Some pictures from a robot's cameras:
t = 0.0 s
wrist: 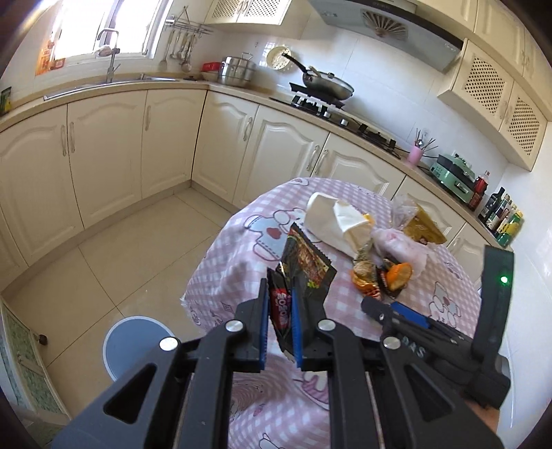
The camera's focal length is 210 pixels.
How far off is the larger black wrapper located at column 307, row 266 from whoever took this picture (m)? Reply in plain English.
Measured from the camera, the larger black wrapper located at column 307, row 266 is 0.146 m away.
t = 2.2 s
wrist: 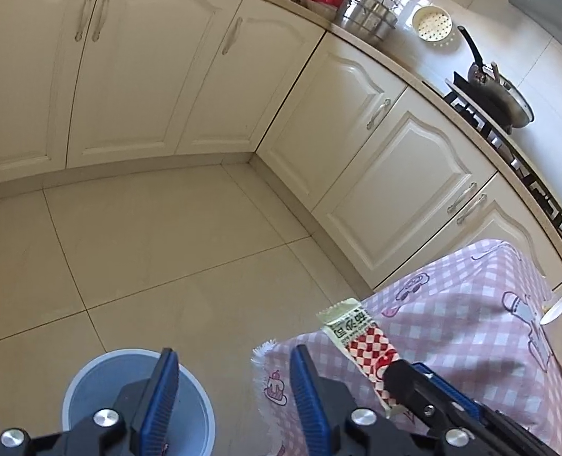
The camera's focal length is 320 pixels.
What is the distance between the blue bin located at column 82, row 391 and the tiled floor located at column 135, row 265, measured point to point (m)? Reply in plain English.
A straight line from the blue bin located at column 82, row 391 to the tiled floor located at column 135, row 265 would be 0.515 m long.
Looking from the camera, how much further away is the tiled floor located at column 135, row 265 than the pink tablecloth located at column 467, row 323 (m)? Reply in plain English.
The additional distance from the camera to the tiled floor located at column 135, row 265, beyond the pink tablecloth located at column 467, row 323, is 0.609 m.
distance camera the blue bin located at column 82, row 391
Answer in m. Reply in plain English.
Seen from the camera, the blue bin located at column 82, row 391 lies at a depth of 0.391 m.
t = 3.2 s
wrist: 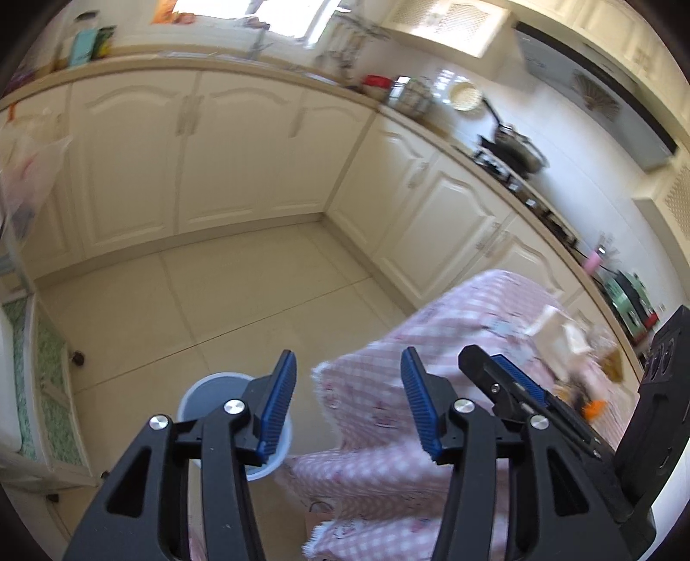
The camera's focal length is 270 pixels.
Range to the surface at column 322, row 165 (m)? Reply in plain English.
The distance between the lens and the surface at column 322, row 165 is 1.203 m.
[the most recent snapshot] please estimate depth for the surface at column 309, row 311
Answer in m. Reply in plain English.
The distance from the camera to the surface at column 309, row 311 comes out to 1.100 m.
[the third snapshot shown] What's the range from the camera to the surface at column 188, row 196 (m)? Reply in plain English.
As far as I can tell, the surface at column 188, row 196 is 0.846 m from the camera.
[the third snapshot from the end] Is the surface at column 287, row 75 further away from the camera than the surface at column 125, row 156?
yes
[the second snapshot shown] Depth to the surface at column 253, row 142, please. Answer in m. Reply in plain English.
The scene depth at the surface at column 253, row 142 is 1.435 m.
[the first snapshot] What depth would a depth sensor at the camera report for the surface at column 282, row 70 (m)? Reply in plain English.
Along the camera's viewing axis, the surface at column 282, row 70 is 1.303 m out.
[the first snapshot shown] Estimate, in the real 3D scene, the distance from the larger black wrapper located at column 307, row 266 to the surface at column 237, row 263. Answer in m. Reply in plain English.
As the crow flies, the larger black wrapper located at column 307, row 266 to the surface at column 237, row 263 is 0.130 m.
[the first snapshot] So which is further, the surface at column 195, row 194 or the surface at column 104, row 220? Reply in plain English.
Of the surface at column 195, row 194 and the surface at column 104, row 220, the more remote from the camera is the surface at column 195, row 194.
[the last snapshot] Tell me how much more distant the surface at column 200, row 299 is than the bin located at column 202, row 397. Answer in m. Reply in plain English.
Relative to the bin located at column 202, row 397, the surface at column 200, row 299 is further back by 0.395 m.
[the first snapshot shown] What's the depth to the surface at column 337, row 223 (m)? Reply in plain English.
The camera sees the surface at column 337, row 223 at a depth of 0.263 m.
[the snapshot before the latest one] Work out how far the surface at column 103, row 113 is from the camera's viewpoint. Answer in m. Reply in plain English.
The camera sees the surface at column 103, row 113 at a depth of 0.831 m.
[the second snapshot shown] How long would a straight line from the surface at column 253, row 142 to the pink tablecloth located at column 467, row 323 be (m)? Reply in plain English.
Straight-line distance, the surface at column 253, row 142 to the pink tablecloth located at column 467, row 323: 1.299 m.
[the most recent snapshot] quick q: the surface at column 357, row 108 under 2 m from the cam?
yes
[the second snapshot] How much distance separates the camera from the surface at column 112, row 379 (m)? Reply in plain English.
Relative to the camera, the surface at column 112, row 379 sits at a depth of 0.461 m.
